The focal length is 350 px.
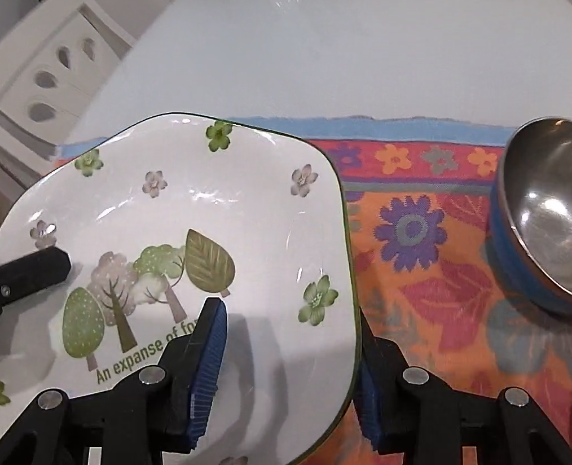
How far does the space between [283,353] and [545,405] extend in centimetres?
16.1

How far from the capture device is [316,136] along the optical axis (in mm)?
273

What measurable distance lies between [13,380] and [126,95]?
1.288ft

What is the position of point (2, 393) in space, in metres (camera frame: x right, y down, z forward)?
(-0.140, 0.082, 0.116)

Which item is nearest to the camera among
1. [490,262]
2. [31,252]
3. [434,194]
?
[31,252]

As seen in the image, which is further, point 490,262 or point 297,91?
point 297,91

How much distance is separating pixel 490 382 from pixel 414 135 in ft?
0.61

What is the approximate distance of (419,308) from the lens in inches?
7.42

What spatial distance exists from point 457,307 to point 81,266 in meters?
0.21

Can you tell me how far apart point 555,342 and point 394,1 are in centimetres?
44.8

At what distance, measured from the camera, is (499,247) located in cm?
15.0

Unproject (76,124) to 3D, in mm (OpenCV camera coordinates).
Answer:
(-293, -149, 407)

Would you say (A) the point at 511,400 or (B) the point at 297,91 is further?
(B) the point at 297,91

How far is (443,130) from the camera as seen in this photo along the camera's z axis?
25.0 cm

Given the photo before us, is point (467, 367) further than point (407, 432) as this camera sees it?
Yes

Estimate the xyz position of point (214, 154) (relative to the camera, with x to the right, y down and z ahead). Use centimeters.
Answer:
(-3.4, -3.7, 16.3)

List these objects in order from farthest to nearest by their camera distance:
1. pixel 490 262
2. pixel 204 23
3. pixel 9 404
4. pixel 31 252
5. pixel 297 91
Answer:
pixel 204 23
pixel 297 91
pixel 490 262
pixel 31 252
pixel 9 404

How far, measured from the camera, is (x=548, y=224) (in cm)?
18.5

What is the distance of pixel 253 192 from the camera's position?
0.15 metres

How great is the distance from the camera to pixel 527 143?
0.547ft

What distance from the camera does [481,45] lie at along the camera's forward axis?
304 mm

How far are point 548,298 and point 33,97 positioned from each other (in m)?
0.67

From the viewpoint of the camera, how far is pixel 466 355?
0.551 ft
